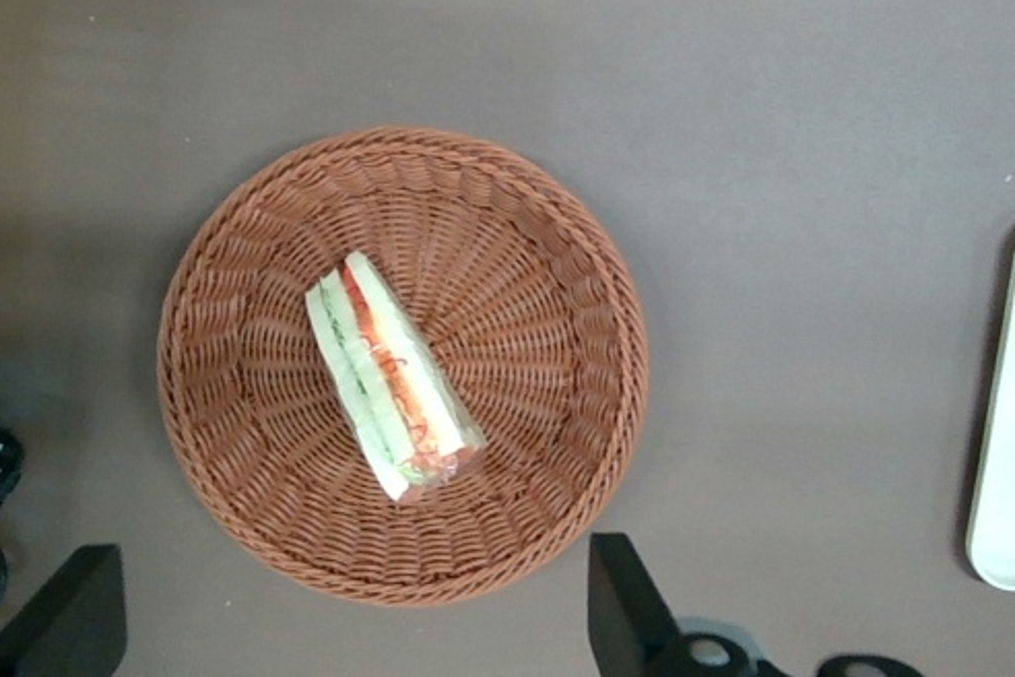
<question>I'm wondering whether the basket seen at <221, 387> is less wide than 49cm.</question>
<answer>Yes</answer>
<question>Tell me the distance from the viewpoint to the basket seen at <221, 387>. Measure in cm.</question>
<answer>51.4cm</answer>
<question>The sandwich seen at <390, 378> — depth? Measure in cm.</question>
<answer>43.9cm</answer>
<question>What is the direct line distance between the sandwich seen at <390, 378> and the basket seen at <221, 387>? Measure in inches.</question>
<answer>5.5in</answer>
